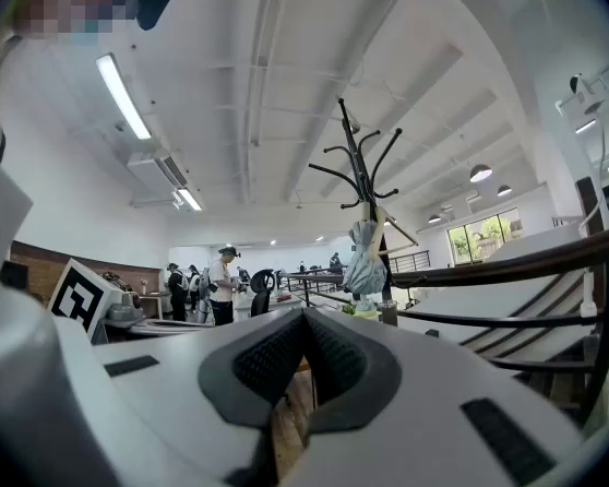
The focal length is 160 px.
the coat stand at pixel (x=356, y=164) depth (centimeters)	56
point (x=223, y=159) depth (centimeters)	288
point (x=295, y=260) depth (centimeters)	515
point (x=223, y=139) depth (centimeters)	236
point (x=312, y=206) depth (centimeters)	534
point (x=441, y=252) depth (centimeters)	560
